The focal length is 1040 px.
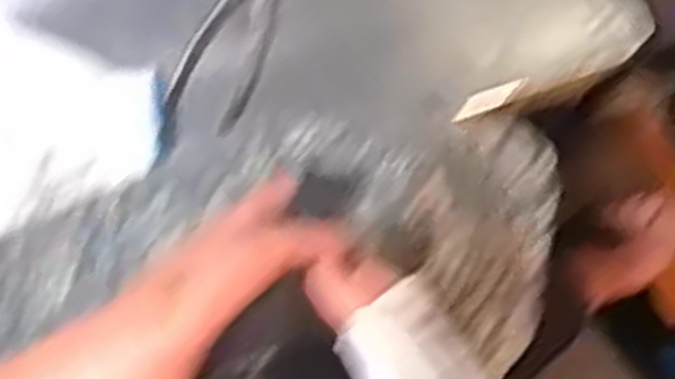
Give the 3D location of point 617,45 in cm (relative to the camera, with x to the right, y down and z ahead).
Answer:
(16.9, -8.9, 66.3)

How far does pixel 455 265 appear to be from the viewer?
516 millimetres

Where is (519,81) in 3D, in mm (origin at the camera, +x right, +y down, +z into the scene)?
(107, -65, 645)

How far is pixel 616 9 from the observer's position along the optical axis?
0.68m

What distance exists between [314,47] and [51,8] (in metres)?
0.16

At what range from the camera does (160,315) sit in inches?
13.26

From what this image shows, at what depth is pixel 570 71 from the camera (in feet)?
2.15

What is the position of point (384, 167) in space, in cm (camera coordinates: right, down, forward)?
(2.0, -1.0, 48.2)

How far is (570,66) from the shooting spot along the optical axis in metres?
0.66

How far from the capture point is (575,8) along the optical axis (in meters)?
0.67

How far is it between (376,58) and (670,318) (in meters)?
0.73

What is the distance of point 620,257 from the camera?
0.90 m

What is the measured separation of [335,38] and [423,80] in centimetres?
5.9

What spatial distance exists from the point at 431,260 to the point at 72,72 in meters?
0.24

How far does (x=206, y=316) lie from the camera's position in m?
0.34

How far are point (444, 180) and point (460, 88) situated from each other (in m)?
0.16

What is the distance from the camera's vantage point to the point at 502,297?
578 millimetres

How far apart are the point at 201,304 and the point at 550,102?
0.38 meters
